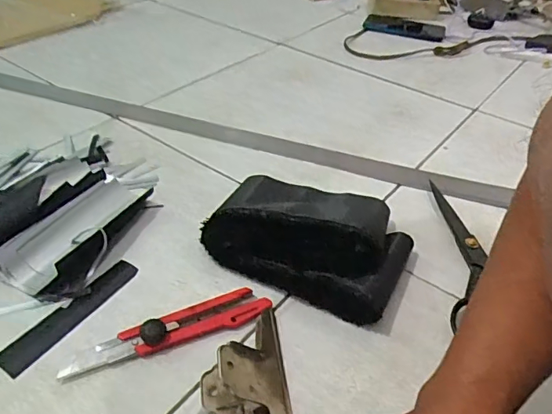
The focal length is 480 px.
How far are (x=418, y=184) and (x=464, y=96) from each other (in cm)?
29.4

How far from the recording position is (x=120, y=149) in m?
0.636

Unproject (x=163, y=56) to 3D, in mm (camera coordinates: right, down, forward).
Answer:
(-210, -282, 903)

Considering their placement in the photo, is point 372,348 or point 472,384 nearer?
point 472,384

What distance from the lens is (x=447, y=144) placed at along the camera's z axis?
0.689 meters

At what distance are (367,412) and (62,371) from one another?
247 millimetres

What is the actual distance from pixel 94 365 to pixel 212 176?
279mm

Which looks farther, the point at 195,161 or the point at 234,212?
the point at 195,161

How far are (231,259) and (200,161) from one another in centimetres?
20.5

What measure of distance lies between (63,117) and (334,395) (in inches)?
21.16

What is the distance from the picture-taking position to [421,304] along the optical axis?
46.5 centimetres

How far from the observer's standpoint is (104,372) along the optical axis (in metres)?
0.392

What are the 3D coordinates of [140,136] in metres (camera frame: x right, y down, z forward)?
(-0.185, -0.096, 0.662)

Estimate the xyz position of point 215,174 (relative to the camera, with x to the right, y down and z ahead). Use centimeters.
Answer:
(-7.7, -4.1, 61.0)

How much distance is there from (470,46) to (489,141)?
0.366 meters

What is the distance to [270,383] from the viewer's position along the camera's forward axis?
374 millimetres

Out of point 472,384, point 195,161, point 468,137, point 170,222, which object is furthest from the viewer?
point 468,137

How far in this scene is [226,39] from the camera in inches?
36.95

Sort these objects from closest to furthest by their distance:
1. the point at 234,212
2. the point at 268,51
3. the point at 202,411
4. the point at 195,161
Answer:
the point at 202,411 → the point at 234,212 → the point at 195,161 → the point at 268,51

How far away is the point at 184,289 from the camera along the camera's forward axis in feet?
1.515

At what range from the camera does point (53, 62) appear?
33.48 inches

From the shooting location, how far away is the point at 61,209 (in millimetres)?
505

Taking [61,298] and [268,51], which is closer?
[61,298]
